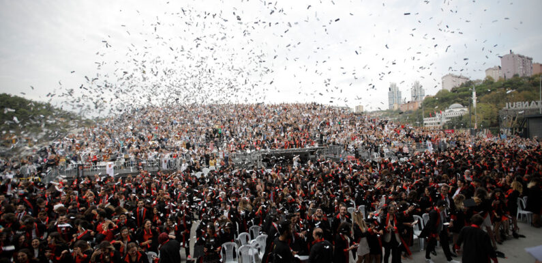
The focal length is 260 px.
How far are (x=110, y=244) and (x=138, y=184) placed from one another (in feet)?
20.3

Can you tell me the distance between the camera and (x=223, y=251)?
5.55 meters

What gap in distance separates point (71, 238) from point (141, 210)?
139cm

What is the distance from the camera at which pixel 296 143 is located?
20.7 meters

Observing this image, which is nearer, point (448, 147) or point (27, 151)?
point (27, 151)

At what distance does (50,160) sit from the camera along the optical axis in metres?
14.3

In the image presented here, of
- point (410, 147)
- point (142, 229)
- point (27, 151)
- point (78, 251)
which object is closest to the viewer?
point (78, 251)

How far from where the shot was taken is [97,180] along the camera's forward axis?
11070 millimetres

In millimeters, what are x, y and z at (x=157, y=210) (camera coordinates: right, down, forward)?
(-2784, 1934, 6371)

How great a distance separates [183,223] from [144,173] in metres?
6.54

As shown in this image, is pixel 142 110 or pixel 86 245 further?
pixel 142 110

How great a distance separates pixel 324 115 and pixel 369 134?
6.15m

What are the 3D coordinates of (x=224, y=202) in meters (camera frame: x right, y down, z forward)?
(-1.14, 1.74, 6.38)

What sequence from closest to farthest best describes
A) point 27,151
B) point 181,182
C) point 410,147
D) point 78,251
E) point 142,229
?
point 78,251 < point 142,229 < point 181,182 < point 27,151 < point 410,147

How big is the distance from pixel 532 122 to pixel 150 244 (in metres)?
38.5

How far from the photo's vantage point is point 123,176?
49.6ft

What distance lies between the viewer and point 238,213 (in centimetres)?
639

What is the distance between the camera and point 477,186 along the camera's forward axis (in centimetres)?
711

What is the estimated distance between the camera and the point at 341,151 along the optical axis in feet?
64.2

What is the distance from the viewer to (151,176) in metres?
14.2

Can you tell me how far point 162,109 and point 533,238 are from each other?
3172 centimetres

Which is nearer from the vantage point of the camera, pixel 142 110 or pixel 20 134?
pixel 20 134

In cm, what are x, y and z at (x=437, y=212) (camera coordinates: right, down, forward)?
(351, 171, 550)
